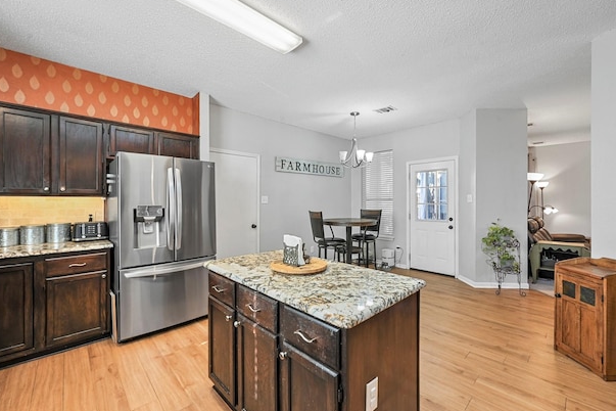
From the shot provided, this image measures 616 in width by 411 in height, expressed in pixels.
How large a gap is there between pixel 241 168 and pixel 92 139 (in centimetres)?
184

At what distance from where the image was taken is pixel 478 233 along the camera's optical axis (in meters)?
4.27

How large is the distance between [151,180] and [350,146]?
4.33 m

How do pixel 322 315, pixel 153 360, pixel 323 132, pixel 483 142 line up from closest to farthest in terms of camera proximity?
pixel 322 315 → pixel 153 360 → pixel 483 142 → pixel 323 132

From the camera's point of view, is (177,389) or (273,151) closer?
(177,389)

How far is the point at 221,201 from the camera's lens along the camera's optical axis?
4091mm

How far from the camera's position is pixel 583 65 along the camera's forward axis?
2.87 meters

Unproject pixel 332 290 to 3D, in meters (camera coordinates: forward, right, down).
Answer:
(1.40, 0.12, 0.41)

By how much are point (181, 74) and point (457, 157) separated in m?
4.19

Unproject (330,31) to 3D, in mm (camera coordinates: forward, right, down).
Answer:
(2271, 180, -1387)

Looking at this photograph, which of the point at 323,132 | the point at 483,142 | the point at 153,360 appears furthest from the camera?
the point at 323,132

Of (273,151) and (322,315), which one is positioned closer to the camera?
(322,315)

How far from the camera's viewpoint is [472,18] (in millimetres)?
2115

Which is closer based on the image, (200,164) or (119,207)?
(119,207)

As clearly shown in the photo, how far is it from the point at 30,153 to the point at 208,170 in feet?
4.98

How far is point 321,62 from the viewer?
2.78 metres

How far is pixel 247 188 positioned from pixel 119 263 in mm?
2077

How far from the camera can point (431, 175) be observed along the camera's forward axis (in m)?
5.11

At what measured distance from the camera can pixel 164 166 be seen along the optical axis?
114 inches

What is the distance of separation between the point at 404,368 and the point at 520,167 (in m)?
4.09

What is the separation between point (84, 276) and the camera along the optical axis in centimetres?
267

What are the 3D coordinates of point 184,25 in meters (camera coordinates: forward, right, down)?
(2.21, -0.94, -1.38)

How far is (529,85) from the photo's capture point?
3356 mm
